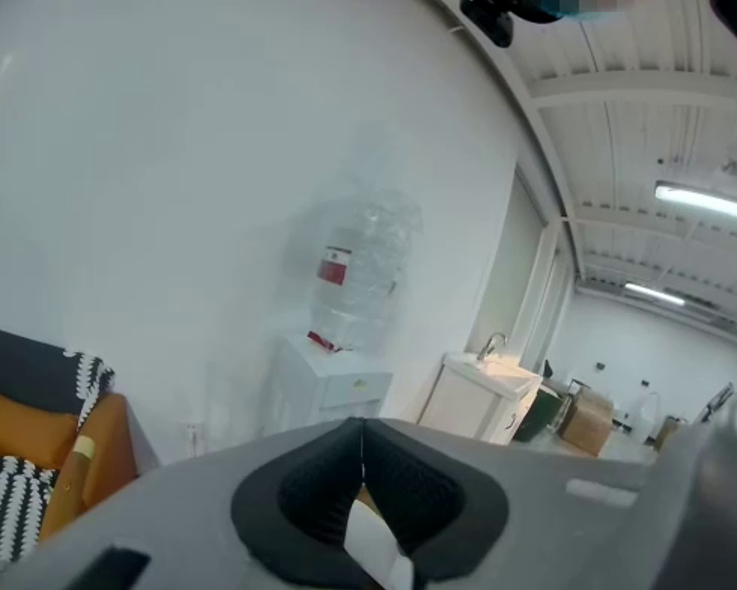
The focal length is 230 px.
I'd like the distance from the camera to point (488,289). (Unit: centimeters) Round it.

Roughly 192 cm.

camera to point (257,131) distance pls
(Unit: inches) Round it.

Roughly 23 in.

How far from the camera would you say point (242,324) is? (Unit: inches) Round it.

Roughly 27 in.

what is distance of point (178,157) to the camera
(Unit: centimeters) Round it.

Roughly 48 cm.

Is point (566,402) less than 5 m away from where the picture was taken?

Yes.

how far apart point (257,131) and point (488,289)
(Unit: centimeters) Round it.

Roughly 199 cm.

